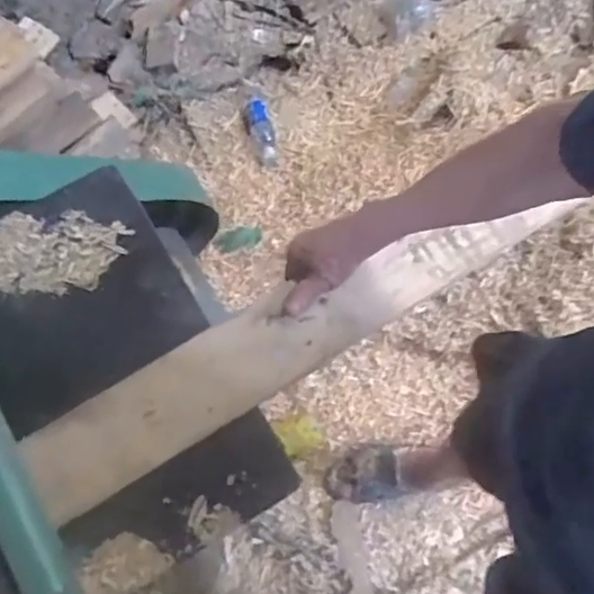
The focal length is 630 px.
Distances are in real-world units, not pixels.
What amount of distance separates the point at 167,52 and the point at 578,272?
1.06 m

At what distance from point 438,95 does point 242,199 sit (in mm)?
488

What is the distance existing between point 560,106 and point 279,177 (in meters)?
0.98

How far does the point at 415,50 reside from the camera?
1.55 m

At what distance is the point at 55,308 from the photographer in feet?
2.34

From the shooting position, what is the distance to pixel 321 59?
1.53 metres

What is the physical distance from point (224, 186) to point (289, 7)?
519 mm

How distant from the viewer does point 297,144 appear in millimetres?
1463

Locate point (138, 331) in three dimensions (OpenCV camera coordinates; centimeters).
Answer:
(-18.6, 3.9, 72.4)

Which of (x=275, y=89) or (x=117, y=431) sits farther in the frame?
(x=275, y=89)

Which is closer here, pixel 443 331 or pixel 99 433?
pixel 99 433

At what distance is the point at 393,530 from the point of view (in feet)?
4.13

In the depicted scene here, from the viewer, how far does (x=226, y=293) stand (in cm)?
135.2

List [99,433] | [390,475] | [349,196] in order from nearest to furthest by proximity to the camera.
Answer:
[99,433], [390,475], [349,196]

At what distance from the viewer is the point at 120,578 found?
0.64 metres

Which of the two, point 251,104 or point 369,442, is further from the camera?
point 251,104

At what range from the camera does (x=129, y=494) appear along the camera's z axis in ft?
2.13

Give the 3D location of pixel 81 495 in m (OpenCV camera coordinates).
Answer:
(-0.222, 0.203, 0.635)

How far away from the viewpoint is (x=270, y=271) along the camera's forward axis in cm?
138.3

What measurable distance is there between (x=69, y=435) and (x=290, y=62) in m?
1.17

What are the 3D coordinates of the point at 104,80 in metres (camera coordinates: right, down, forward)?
(-0.482, -0.541, 1.519)

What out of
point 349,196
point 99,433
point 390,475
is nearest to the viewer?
point 99,433

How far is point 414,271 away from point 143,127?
95.4 centimetres
